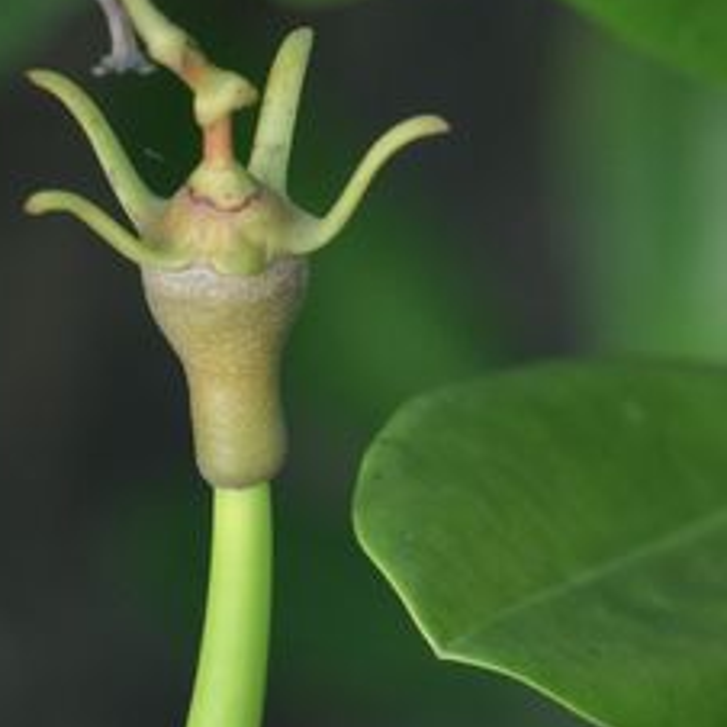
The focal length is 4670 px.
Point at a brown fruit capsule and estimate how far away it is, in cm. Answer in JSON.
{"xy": [226, 262], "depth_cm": 39.4}
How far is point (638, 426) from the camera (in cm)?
42.7
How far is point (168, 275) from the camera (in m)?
0.397
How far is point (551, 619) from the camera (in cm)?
38.7
